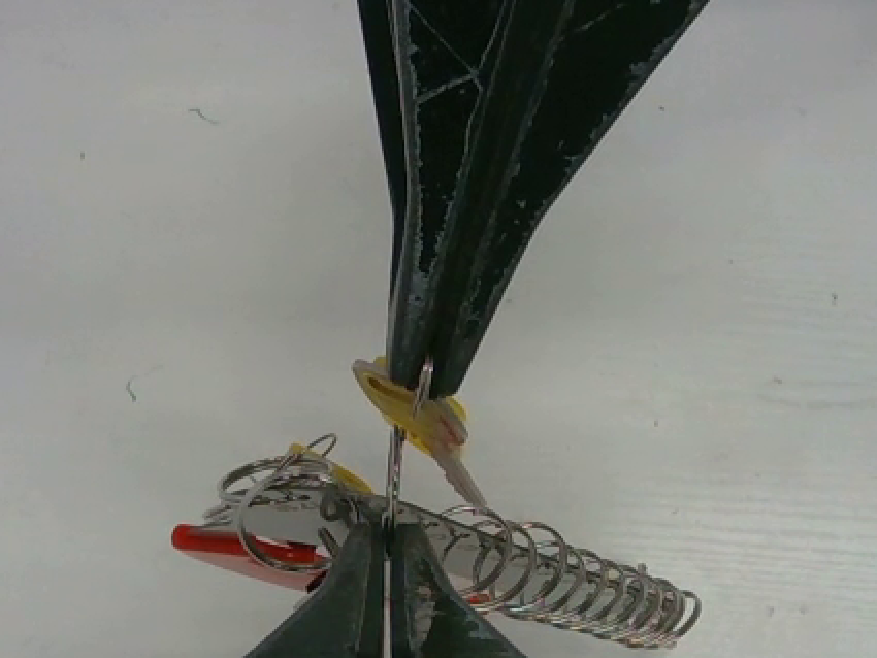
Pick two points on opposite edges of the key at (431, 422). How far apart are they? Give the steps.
Physical size ≈ 1.1 cm
Edges: (411, 442), (454, 400)
Size in pixels = √((454 - 411)² + (442 - 400)²) = 60 px
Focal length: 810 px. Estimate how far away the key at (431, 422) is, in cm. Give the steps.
Depth = focal length × physical size / size in pixels = 810 × 1.1 / 60 = 14.9 cm
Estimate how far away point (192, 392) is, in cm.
31.4
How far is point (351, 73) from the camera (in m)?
0.358
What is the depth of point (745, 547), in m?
0.264
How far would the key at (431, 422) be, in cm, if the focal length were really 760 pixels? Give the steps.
Depth = focal length × physical size / size in pixels = 760 × 1.1 / 60 = 13.9 cm
